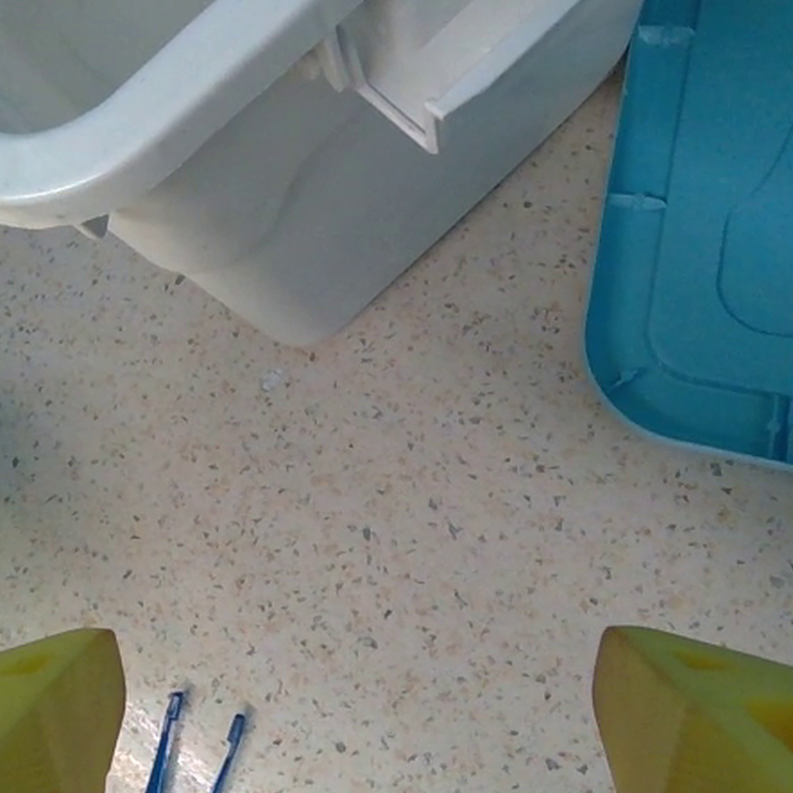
### If the robot was trying to centre the blue lid at pixel [750, 319], did its aim overshoot to the left?
Yes.

### Which half of the photo should I crop off to keep the blue lid at pixel [750, 319], left or right?
Left.

